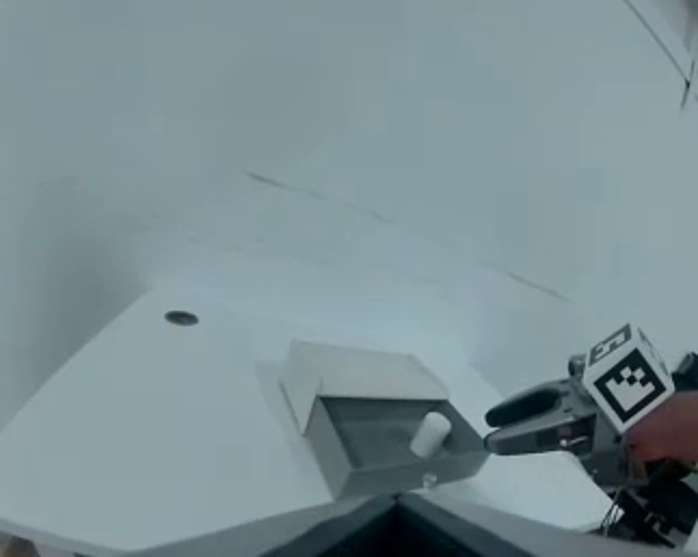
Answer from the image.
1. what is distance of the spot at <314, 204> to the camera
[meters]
0.733 meters
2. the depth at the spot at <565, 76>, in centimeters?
76.2 centimeters
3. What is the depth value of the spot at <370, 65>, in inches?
27.0 inches
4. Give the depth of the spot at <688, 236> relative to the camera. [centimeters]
101.3 centimeters
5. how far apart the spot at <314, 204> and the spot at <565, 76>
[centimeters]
79.6 centimeters
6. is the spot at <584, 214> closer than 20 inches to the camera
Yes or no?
no
